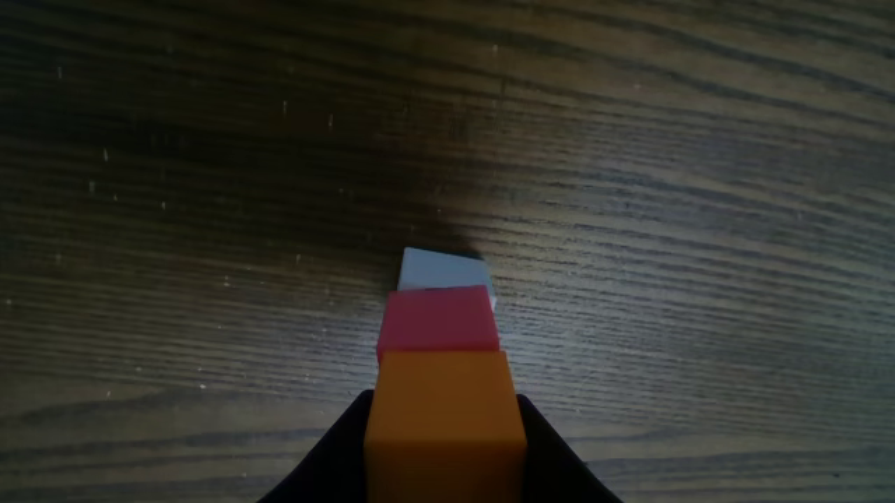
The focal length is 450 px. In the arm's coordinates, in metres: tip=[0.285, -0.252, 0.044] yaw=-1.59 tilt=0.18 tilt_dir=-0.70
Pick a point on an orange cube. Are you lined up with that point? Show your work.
Orange cube: at (445, 433)
Going straight down, the gripper lands at: (430, 307)
Error right in the picture ≈ 0.000 m
Error up in the picture ≈ 0.014 m (measured in the arm's xy plane; from this camera angle, the point appears below the landing spot)
Picture right, in the arm's axes = (cos(yaw), sin(yaw)) = (cos(-1.59), sin(-1.59)) = (-0.019, -1.000)
Picture up, in the arm's axes = (-sin(yaw), cos(yaw)) = (1.000, -0.019)
Move = error right × picture right + error up × picture up = 0.000 × (-0.019, -1.000) + 0.014 × (1.000, -0.019) = (0.014, 0.000) m
Goal = tip + move = (0.285, -0.252) + (0.014, 0.000) = (0.299, -0.252) m
Distance to move = √(0.014² + 0.000²) = 0.014 m
Lined up (within 0.02 m)? 0.014 < 0.02, so yes
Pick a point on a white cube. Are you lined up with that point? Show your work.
White cube: at (445, 270)
Going straight down, the gripper lands at: (430, 307)
Error right in the picture ≈ 0.004 m
Error up in the picture ≈ 0.016 m
Picture right, in the arm's axes = (cos(yaw), sin(yaw)) = (cos(-1.59), sin(-1.59)) = (-0.019, -1.000)
Picture up, in the arm's axes = (-sin(yaw), cos(yaw)) = (1.000, -0.019)
Move = error right × picture right + error up × picture up = 0.004 × (-0.019, -1.000) + 0.016 × (1.000, -0.019) = (0.016, -0.004) m
Goal = tip + move = (0.285, -0.252) + (0.016, -0.004) = (0.301, -0.256) m
Distance to move = √(0.016² + (-0.004)²) = 0.016 m
Lined up (within 0.02 m)? 0.016 < 0.02, so yes
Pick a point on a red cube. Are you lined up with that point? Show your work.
Red cube: at (437, 322)
Going straight down, the gripper lands at: (430, 307)
Error right in the picture ≈ 0.000 m
Error up in the picture ≈ 0.017 m (measured in the arm's xy plane; from this camera angle, the point appears below the landing spot)
Picture right, in the arm's axes = (cos(yaw), sin(yaw)) = (cos(-1.59), sin(-1.59)) = (-0.019, -1.000)
Picture up, in the arm's axes = (-sin(yaw), cos(yaw)) = (1.000, -0.019)
Move = error right × picture right + error up × picture up = 0.000 × (-0.019, -1.000) + 0.017 × (1.000, -0.019) = (0.017, 0.000) m
Goal = tip + move = (0.285, -0.252) + (0.017, 0.000) = (0.302, -0.252) m
Distance to move = √(0.017² + 0.000²) = 0.017 m
Lined up (within 0.02 m)? 0.017 < 0.02, so yes
